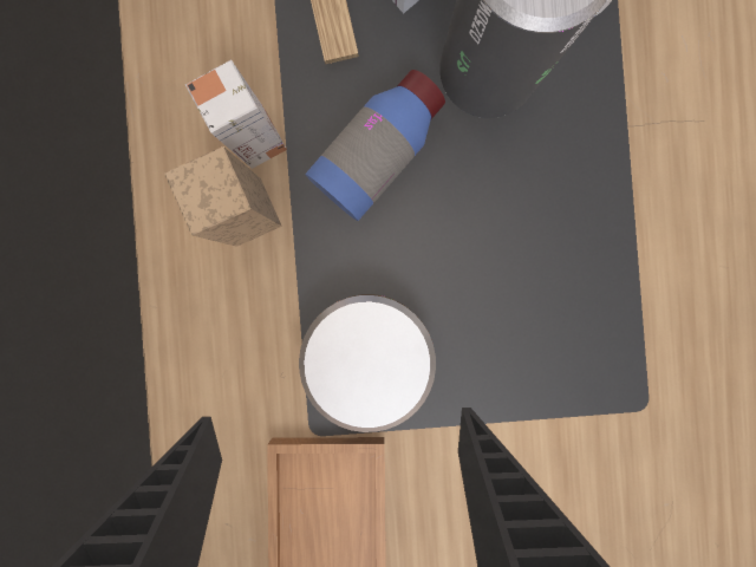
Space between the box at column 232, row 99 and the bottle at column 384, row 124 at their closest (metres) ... 0.026
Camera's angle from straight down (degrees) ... 0
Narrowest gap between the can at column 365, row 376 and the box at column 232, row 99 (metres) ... 0.108
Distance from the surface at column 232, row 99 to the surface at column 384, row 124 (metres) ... 0.087
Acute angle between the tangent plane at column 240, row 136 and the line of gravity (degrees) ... 0
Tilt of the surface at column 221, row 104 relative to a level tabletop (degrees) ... 0
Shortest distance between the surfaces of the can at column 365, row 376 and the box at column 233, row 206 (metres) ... 0.064
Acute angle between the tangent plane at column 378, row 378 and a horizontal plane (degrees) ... 0
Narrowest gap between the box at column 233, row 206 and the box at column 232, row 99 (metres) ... 0.008
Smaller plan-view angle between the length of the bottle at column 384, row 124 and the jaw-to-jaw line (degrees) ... 47
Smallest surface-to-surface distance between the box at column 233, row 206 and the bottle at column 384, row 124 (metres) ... 0.030
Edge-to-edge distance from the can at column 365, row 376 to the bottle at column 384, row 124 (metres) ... 0.047
